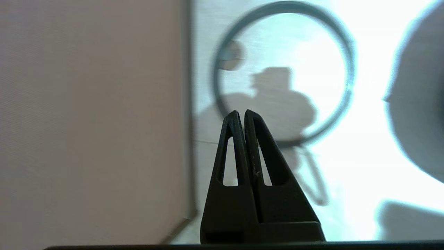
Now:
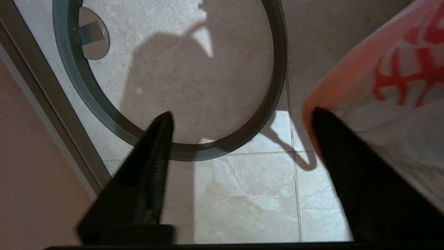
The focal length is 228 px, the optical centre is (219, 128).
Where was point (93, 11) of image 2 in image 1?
[239, 43]
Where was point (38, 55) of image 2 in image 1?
[193, 60]
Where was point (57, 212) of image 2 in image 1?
[168, 157]
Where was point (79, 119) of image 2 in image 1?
[196, 106]
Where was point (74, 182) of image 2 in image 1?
[180, 144]
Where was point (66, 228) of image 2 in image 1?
[167, 172]
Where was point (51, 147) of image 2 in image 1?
[180, 115]
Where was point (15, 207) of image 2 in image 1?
[157, 139]
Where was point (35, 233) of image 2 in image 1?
[157, 162]
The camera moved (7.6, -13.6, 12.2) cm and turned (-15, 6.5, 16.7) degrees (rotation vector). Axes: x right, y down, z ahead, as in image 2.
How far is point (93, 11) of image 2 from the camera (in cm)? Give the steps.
In image 1: (239, 43)
Lens distortion: small
Corrected for the turn = (239, 43) rotated by (15, -6.5, -16.7) degrees = (176, -32)
Shift in x = 176 - 93 = 83 px
Pixels from centre = 176 - 219 = -43 px
Depth = (focal length · move right - pixels from centre · move ahead) / shift = (228 · 7.6 - (-43) · 12.2) / 83 = (1732.8 - (-524.6)) / 83 = 2257.4 / 83 = 27.2 cm
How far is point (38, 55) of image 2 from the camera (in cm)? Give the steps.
In image 1: (193, 60)
Lens distortion: small
Corrected for the turn = (193, 60) rotated by (15, -6.5, -16.7) degrees = (131, 2)
Shift in x = 131 - 38 = 93 px
Pixels from centre = 131 - 219 = -88 px
Depth = (focal length · move right - pixels from centre · move ahead) / shift = (228 · 7.6 - (-88) · 12.2) / 93 = (1732.8 - (-1073.6)) / 93 = 2806.4 / 93 = 30.2 cm
